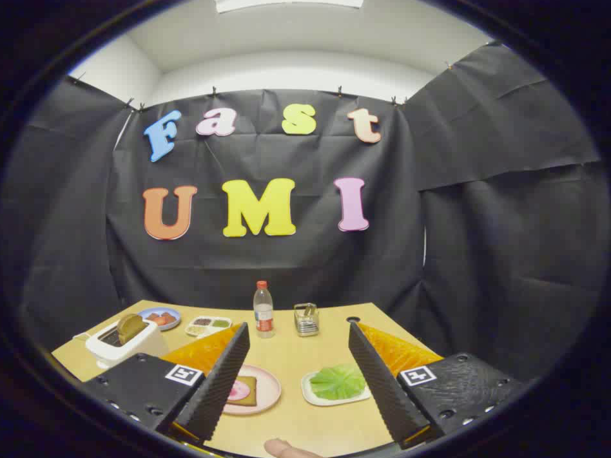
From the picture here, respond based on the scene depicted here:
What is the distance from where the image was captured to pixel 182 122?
3.060 feet

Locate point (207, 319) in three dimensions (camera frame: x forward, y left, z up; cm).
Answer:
(67.5, 38.8, -40.3)

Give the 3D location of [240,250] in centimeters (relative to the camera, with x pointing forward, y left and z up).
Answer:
(96.1, 31.1, -12.0)

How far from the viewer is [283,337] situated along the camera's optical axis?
611 millimetres

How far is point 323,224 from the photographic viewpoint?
1.022 m

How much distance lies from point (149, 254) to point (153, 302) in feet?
0.948

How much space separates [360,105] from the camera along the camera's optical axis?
43.53 inches

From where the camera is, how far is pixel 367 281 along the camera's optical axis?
1.037 meters

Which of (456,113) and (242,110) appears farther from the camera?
(242,110)

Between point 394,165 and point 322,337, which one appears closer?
point 322,337

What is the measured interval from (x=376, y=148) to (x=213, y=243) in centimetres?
106.3

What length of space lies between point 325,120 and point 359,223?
0.735 meters

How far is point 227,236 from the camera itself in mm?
955

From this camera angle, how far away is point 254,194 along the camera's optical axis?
0.990 metres

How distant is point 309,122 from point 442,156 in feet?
2.513

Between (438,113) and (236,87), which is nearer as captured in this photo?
(438,113)

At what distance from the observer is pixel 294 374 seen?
0.399 meters
